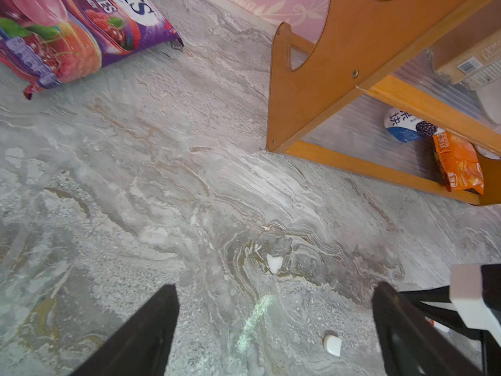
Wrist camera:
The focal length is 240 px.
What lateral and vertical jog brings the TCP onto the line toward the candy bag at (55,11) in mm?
left 192 mm, up 101 mm
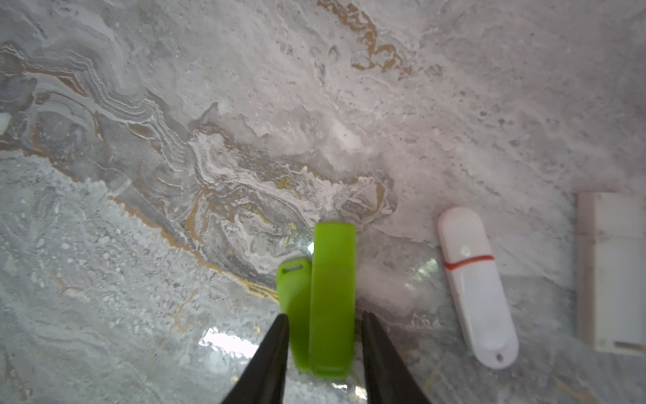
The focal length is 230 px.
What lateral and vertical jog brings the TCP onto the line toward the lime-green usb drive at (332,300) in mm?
right 3 mm, up 13 mm
